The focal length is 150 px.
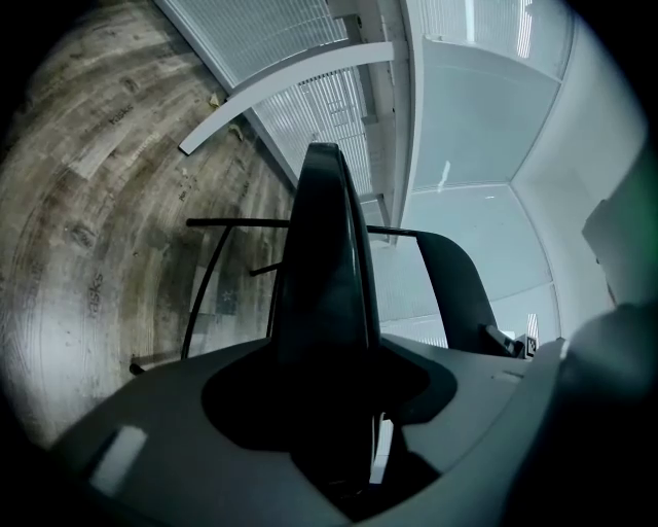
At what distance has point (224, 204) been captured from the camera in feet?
1.801

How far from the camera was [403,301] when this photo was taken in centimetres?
110.0

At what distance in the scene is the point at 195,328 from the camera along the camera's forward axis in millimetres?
364

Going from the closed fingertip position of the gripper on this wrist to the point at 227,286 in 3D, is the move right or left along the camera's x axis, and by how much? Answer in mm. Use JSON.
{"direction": "left", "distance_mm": 378}

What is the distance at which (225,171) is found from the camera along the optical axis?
0.554 metres

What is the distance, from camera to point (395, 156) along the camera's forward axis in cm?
47.0

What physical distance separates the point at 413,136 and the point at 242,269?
0.792 meters

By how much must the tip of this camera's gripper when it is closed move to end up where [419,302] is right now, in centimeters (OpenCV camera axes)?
(70.4, 26.1, 94.8)

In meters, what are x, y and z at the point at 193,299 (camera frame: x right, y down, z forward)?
(-0.407, 0.116, 0.381)

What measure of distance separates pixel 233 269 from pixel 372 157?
95.9 centimetres

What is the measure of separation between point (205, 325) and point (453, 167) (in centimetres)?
197.7

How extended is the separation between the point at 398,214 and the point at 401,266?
0.553 metres

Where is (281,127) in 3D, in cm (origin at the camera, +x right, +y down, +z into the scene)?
(-30.2, -89.0, 81.4)

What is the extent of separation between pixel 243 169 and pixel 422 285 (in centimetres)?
140.8

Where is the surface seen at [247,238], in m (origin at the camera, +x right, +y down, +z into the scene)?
(-0.365, -0.105, 0.660)

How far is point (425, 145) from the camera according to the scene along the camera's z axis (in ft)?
2.922

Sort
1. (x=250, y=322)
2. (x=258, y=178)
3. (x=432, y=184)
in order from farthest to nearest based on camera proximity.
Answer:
(x=432, y=184), (x=258, y=178), (x=250, y=322)

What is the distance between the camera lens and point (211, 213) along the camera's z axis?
48.3 cm

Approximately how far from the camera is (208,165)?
46.3 cm

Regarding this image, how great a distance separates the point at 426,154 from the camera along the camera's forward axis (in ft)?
3.173

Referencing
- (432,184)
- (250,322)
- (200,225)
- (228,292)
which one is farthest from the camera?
(432,184)

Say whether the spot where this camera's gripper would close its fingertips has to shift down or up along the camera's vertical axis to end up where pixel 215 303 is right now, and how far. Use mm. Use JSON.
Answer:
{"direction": "down", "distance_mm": 91}

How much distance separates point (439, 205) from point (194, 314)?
6.064 ft

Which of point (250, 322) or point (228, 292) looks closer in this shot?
point (228, 292)

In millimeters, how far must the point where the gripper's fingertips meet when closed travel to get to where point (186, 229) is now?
552

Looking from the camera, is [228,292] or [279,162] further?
[279,162]
